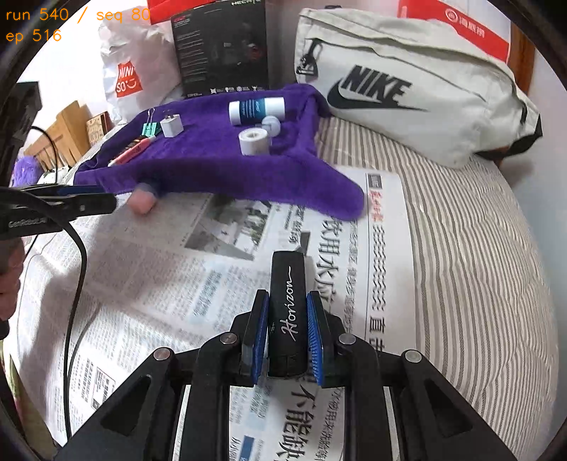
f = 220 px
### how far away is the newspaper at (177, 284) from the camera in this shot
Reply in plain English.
0.141 m, roughly.

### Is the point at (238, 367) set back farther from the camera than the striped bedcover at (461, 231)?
Nope

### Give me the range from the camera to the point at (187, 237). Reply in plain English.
About 0.167 m.

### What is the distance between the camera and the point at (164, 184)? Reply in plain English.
Approximately 0.190 m.

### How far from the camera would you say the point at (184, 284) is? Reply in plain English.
Close to 0.141 m.

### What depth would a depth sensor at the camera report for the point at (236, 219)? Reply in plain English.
Somewhere near 0.176 m.

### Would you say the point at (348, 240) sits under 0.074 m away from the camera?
Nope

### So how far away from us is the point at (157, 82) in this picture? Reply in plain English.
Looks like 0.319 m.

